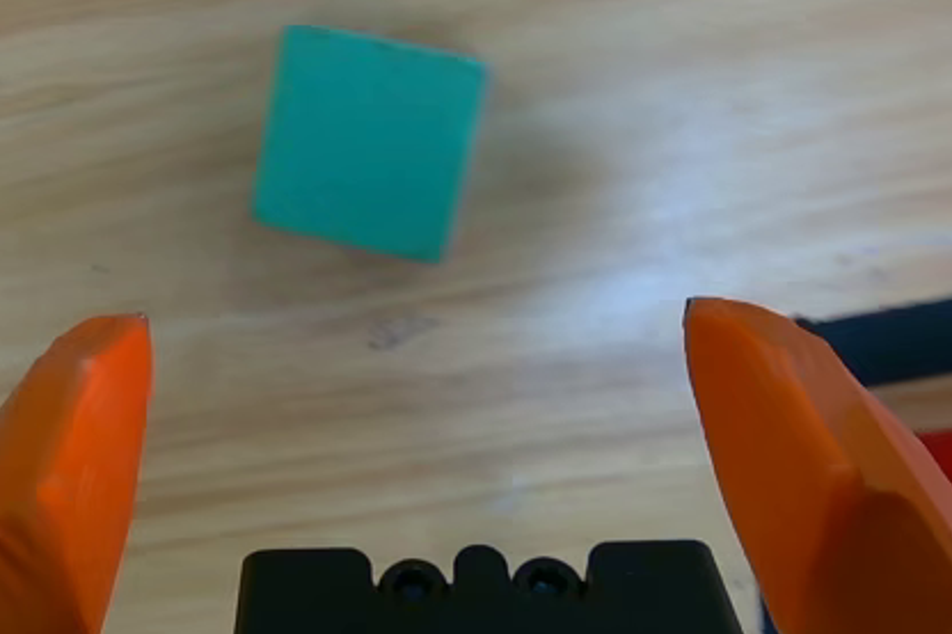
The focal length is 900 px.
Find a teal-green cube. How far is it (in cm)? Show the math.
Pixel: (374, 115)
Opposite edges: (344, 244), (388, 40)
Size in the image = sqrt((388 - 344)^2 + (244 - 40)^2) = 209 px
Physical size ≈ 4.0 cm
Distance from the camera = focal length * physical size / size in the image = 900 * 4.0 / 209 = 17.2 cm
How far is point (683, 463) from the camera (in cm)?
22.8
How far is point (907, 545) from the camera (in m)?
0.089
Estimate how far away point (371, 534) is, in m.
0.244
